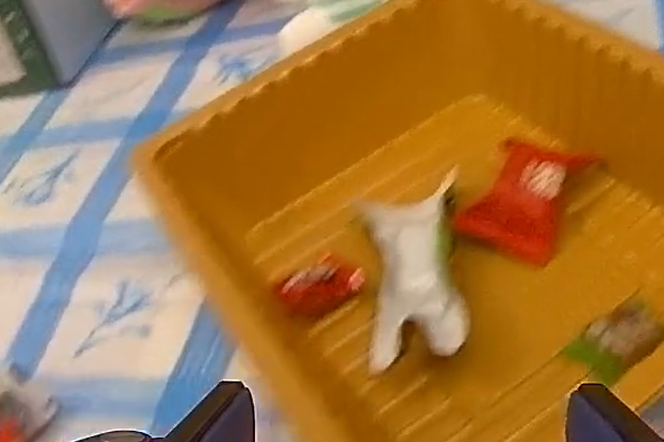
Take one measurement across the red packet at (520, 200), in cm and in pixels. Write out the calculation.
Physical size: about 5.0 cm
Edge pixels: (497, 247), (546, 150)
Apparent size = sqrt((546 - 497)^2 + (247 - 150)^2) = 109 px
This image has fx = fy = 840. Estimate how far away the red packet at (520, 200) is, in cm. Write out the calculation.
Depth = focal length * physical size / apparent size = 840 * 5.0 / 109 = 38.5 cm
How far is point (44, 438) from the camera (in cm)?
36.5
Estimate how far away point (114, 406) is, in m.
0.37
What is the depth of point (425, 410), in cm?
32.5
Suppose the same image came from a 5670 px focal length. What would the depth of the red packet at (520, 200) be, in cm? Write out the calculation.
Depth = focal length * physical size / apparent size = 5670 * 5.0 / 109 = 260.1 cm
